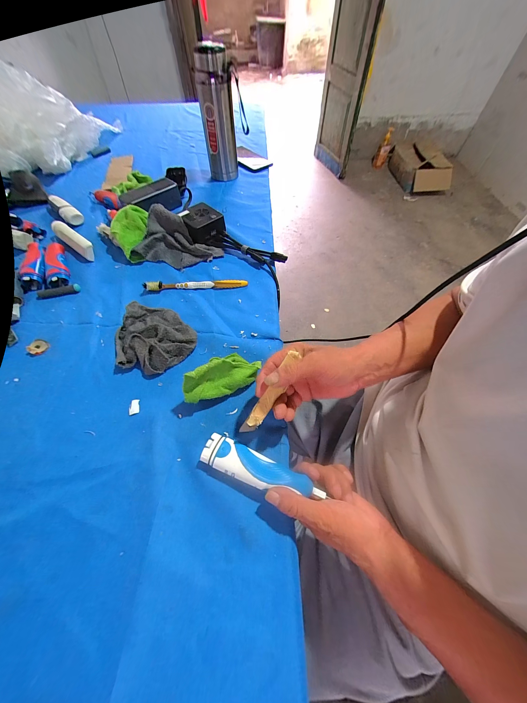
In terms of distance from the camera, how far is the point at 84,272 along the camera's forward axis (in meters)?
0.460

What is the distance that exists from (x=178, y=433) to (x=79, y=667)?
7.94 inches

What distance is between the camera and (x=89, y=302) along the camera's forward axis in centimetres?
41.9

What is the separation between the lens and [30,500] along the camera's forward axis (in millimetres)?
266

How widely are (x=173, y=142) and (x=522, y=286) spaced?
1052 millimetres

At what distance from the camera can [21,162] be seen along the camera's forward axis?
618mm

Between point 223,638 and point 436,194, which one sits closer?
point 223,638

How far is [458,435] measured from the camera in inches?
9.10

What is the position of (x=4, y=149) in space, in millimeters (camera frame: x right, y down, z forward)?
(-651, -508, 590)

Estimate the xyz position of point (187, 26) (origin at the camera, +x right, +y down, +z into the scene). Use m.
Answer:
(-0.485, -2.079, 1.503)

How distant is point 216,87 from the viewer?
0.515m

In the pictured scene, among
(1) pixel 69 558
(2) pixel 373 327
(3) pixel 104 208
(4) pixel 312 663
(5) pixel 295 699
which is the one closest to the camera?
(5) pixel 295 699

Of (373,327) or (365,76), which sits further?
(365,76)

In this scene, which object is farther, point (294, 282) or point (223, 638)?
point (294, 282)

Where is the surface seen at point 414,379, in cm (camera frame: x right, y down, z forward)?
(22.2, 4.1, 34.5)

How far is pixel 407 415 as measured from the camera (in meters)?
0.293

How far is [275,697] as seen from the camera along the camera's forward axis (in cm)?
19.6

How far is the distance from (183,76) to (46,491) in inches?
113.56

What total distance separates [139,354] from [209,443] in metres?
0.172

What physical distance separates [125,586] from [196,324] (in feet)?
1.046

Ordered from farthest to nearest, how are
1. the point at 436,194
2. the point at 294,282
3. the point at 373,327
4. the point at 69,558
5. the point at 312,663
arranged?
the point at 436,194
the point at 294,282
the point at 373,327
the point at 312,663
the point at 69,558

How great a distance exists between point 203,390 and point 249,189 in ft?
1.929

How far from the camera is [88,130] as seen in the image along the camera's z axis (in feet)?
2.392
